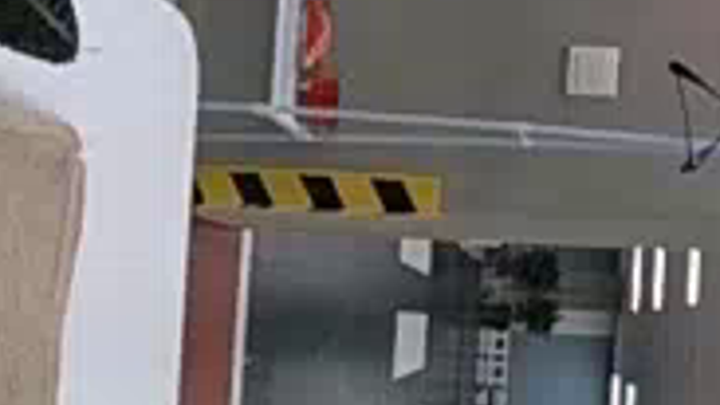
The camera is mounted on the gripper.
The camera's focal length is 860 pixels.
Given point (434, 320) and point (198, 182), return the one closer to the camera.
point (198, 182)

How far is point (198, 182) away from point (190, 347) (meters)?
0.66m

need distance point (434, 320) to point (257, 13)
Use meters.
6.65m

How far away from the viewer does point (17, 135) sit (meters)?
0.38m

